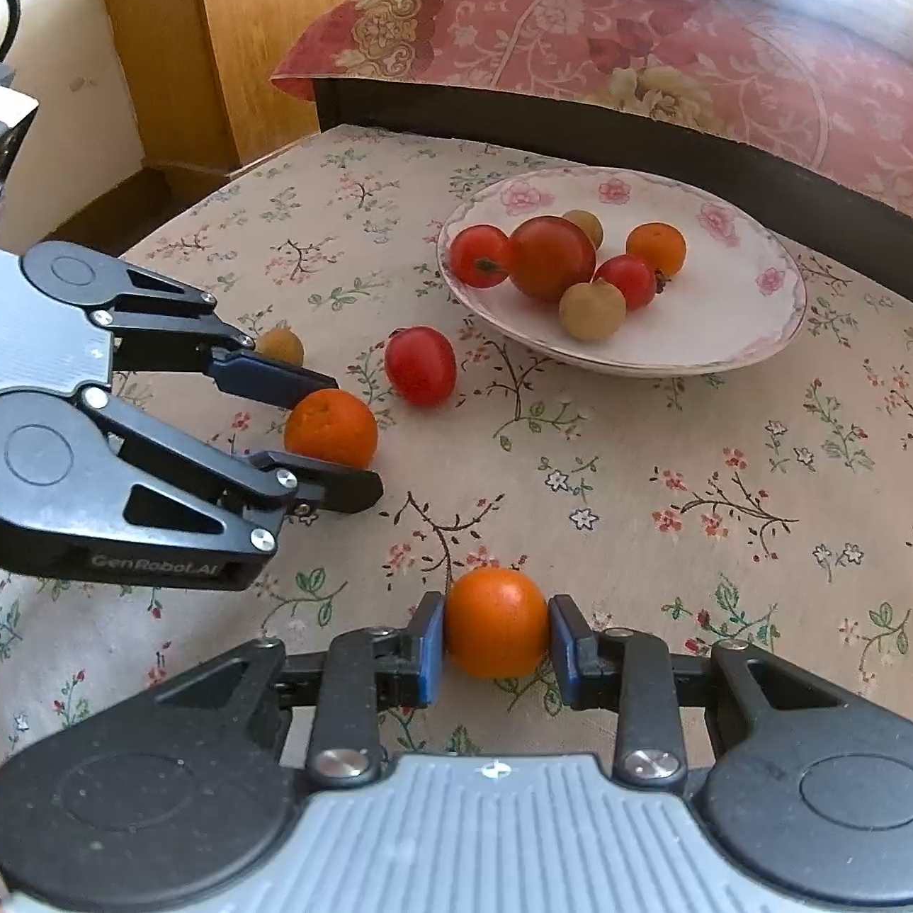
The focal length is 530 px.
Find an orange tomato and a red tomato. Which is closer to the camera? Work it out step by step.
Orange tomato: pixel (496, 617), depth ~ 12.9 cm
Red tomato: pixel (417, 358), depth ~ 20.8 cm
Compare the depths: 12.9 < 20.8
Closer: orange tomato
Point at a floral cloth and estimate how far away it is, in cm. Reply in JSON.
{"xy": [802, 505], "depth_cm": 18.9}
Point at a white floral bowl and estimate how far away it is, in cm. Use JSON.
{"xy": [732, 307], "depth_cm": 24.0}
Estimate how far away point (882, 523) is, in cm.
18.0
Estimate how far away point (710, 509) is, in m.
0.191
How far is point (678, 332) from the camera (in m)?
0.235
